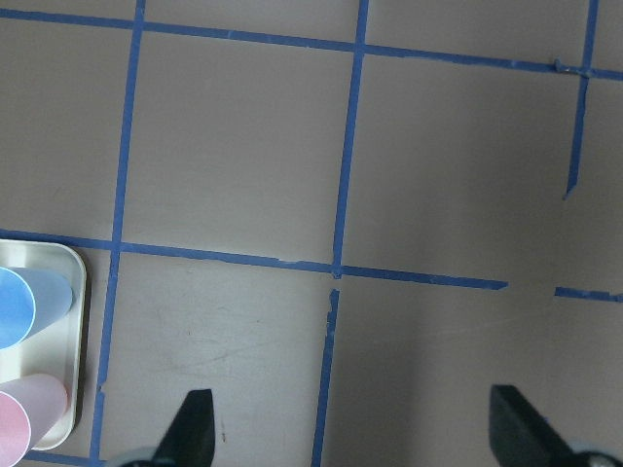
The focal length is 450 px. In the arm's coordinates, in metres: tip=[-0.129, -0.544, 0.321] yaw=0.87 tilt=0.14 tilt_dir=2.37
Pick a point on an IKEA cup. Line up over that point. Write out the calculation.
IKEA cup: pixel (35, 296)
Where the gripper would land: (326, 298)
Offset right in the image ≈ -0.265 m
Offset up in the image ≈ 0.016 m
Image right, in the arm's axes = (cos(yaw), sin(yaw)) = (cos(0.87), sin(0.87)) = (0.645, 0.764)
Image up, in the arm's axes = (-sin(yaw), cos(yaw)) = (-0.764, 0.645)
Move = offset right · image right + offset up · image up = -0.265 · (0.645, 0.764) + 0.016 · (-0.764, 0.645) = (-0.183, -0.192) m
New position = tip + move = (-0.129, -0.544) + (-0.183, -0.192) = (-0.312, -0.736) m
Distance to move = √((-0.183)² + (-0.192)²) = 0.265 m
Lined up before the move (within 0.02 m)? 0.265 ≥ 0.02, so no
